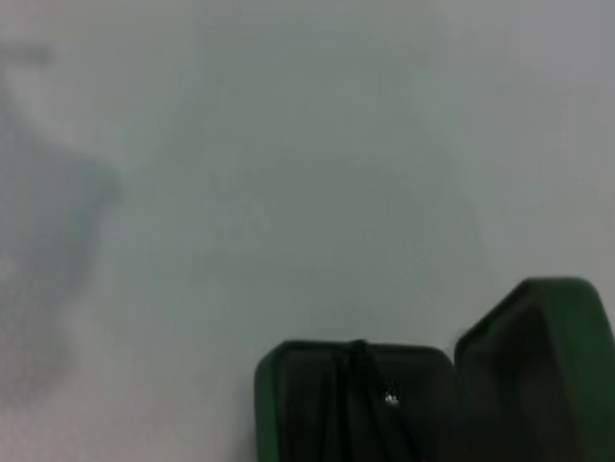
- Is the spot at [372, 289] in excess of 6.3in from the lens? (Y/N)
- Y
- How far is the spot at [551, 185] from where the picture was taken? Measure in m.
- 0.334m
